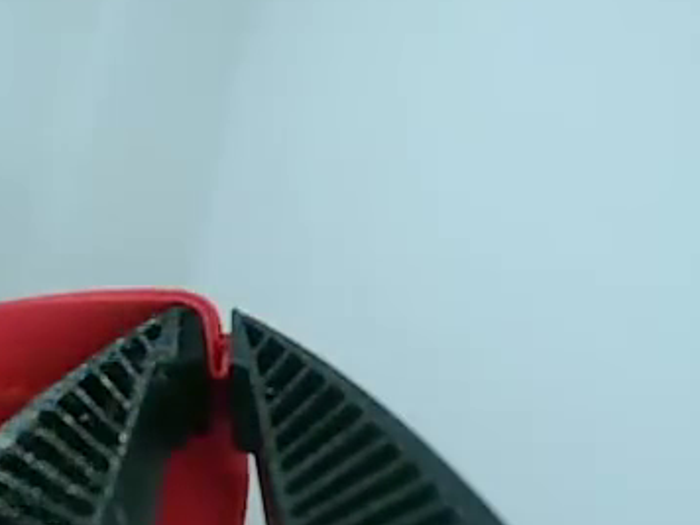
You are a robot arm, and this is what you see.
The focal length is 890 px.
- 3D distance between the spot at pixel (69, 474) and the spot at pixel (527, 466) (m): 0.566
- the spot at pixel (12, 136) depth estimate (m): 1.209
- the spot at pixel (313, 40) camera range (m): 0.951
- farther from viewpoint the spot at pixel (293, 83) vs the spot at pixel (527, 466): spot at pixel (293, 83)
